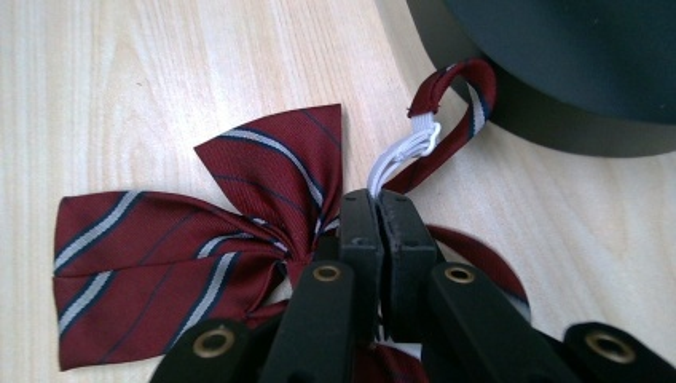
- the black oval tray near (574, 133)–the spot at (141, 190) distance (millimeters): 166
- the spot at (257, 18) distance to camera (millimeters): 157
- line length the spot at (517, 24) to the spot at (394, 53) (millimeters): 52
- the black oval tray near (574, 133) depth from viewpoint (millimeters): 123
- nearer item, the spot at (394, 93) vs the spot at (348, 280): spot at (348, 280)
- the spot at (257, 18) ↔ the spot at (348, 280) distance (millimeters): 136
